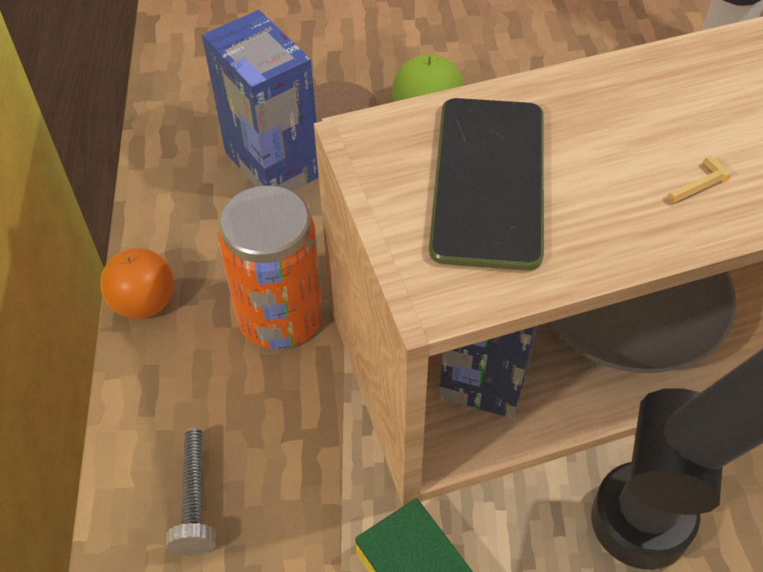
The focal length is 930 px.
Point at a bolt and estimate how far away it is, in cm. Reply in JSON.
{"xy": [191, 527], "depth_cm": 72.1}
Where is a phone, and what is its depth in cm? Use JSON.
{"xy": [489, 185], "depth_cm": 64.8}
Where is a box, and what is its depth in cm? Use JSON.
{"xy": [264, 101], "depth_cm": 86.8}
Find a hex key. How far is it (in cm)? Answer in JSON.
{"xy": [703, 182], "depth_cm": 64.9}
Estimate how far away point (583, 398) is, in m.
0.811
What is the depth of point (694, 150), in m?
0.678
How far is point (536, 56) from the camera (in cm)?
110.9
